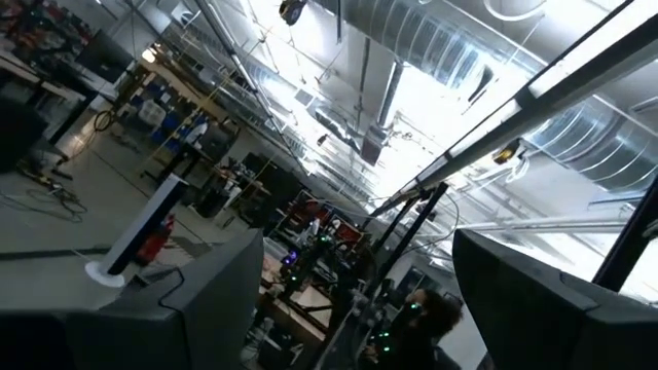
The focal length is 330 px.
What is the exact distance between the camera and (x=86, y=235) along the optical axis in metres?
2.950

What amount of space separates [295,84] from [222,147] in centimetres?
159.9

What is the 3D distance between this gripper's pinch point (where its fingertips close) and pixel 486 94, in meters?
2.661

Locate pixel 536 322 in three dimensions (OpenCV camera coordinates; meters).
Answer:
(0.043, 0.028, 0.069)

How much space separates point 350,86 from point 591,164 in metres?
3.075

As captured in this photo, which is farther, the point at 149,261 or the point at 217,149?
the point at 217,149

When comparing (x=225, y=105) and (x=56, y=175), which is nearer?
(x=56, y=175)

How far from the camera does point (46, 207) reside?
2.937 m

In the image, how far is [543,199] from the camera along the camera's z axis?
12.777 feet

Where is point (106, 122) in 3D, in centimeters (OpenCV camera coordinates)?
(-352.7, -102.2, 517.3)

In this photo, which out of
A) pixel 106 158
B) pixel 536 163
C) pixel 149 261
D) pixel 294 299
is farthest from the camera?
pixel 106 158

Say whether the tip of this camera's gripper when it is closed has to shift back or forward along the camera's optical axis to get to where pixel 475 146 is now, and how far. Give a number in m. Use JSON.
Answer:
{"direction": "forward", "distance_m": 2.399}

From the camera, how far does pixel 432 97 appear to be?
3.207m

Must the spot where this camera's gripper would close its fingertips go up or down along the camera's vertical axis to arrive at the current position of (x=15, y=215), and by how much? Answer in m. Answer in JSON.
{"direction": "down", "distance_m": 0.194}

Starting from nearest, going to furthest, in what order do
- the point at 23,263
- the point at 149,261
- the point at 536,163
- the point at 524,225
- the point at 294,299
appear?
the point at 294,299, the point at 23,263, the point at 149,261, the point at 536,163, the point at 524,225

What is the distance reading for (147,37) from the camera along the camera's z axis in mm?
4631

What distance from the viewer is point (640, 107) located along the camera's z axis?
77.63 inches

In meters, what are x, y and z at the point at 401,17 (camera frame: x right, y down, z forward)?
(0.489, -1.185, 2.307)

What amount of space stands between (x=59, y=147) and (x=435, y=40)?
464.8cm

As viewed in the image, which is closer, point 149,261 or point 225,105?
point 149,261

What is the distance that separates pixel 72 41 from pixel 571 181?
5.343m

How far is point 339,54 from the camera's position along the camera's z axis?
4.125m

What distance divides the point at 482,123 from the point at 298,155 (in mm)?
3665

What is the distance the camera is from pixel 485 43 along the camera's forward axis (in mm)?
2095

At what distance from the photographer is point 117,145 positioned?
5.215 meters

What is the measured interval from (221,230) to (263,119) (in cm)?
197.8

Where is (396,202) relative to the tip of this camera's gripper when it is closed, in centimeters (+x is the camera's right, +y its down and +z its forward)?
(97.4, 20.9, 493.9)
